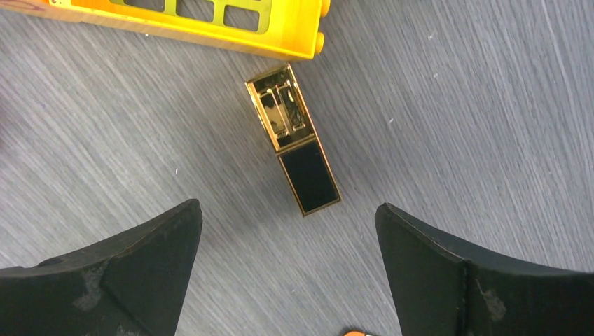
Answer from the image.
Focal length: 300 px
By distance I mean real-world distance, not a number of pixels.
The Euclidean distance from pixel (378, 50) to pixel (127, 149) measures 143 millimeters.
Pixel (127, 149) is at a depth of 159 millimeters.
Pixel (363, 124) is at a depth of 172 millimeters.
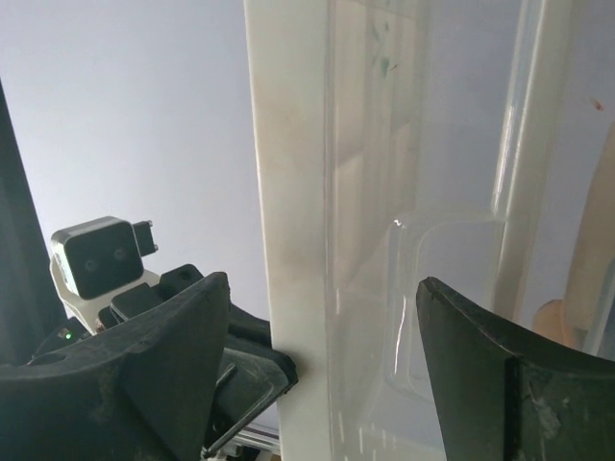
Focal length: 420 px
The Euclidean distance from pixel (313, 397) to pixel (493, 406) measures 118 millimeters.
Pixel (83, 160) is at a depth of 736 millimeters.
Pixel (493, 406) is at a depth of 80 millimeters.
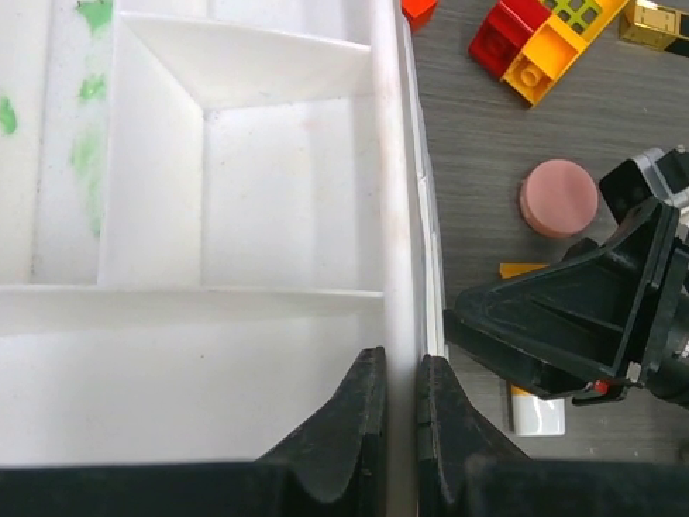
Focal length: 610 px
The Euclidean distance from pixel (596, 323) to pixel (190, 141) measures 195 millimeters.
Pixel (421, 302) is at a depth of 139 millimeters.
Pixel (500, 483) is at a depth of 33 millimeters.
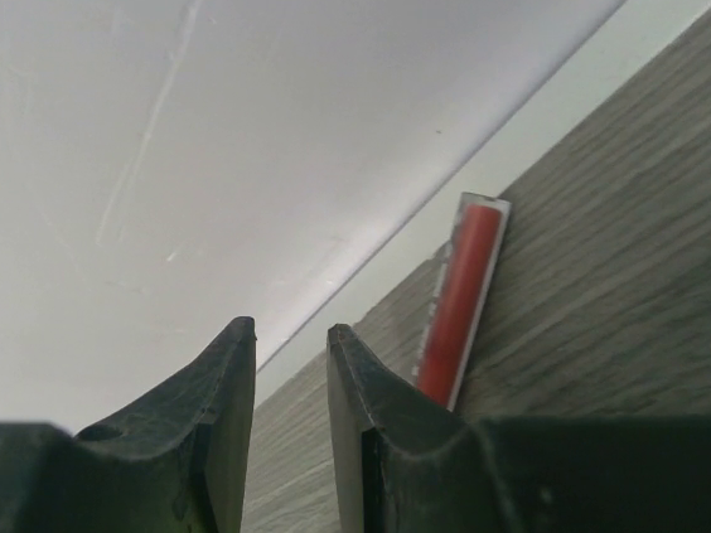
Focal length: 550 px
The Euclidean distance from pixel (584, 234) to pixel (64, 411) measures 306 millimeters.
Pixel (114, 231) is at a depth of 182 millimeters.
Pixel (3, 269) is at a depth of 189 millimeters.
